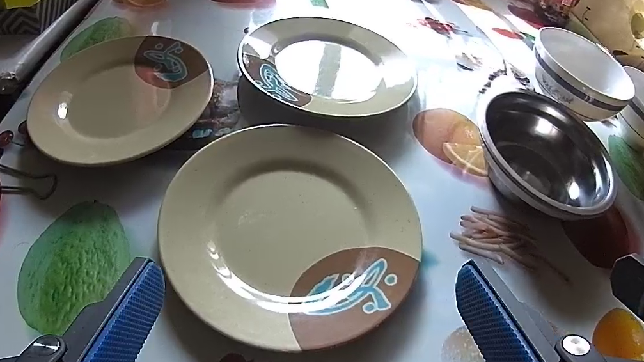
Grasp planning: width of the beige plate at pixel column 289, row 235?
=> Roughly 14.7 centimeters.
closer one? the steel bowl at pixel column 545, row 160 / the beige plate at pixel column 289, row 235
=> The beige plate is closer to the camera.
